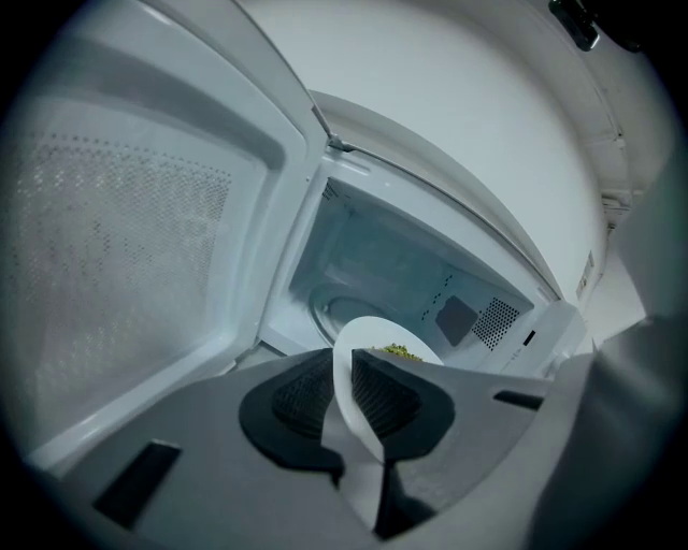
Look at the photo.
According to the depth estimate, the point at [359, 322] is 6 in from the camera.
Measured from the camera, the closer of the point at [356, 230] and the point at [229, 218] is the point at [229, 218].
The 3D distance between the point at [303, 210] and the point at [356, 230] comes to 10 in.
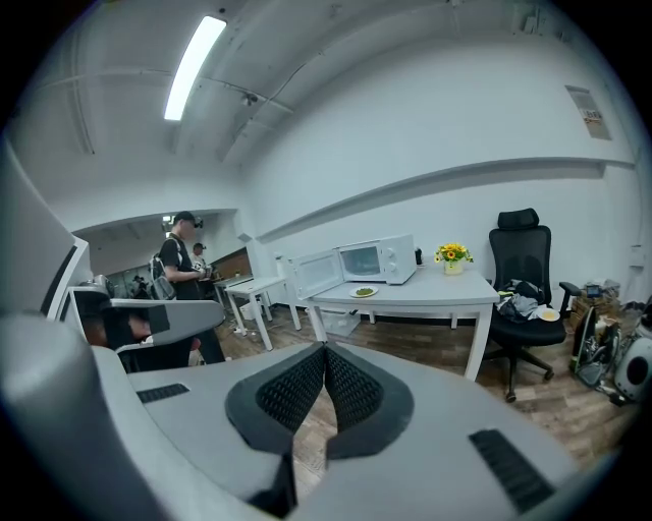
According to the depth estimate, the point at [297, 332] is 78 in from the camera.
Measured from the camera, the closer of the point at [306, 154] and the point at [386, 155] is the point at [386, 155].
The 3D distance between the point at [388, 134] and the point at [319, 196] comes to 40 in.
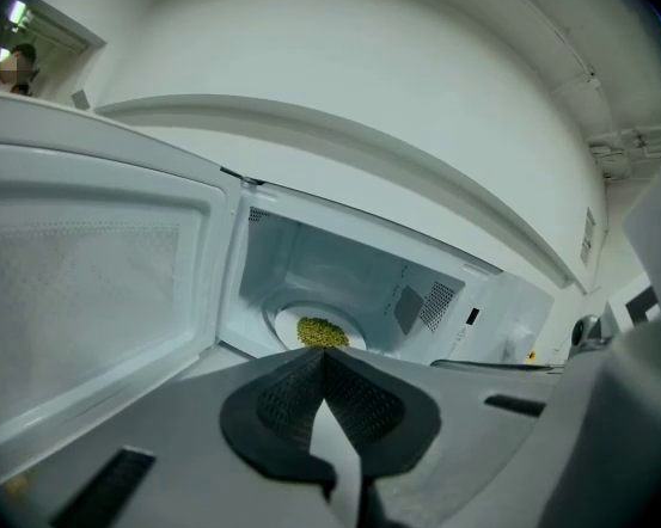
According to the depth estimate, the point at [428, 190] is 7 in from the camera.
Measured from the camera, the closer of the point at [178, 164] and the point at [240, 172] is the point at [178, 164].
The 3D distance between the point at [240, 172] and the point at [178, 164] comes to 4 in.
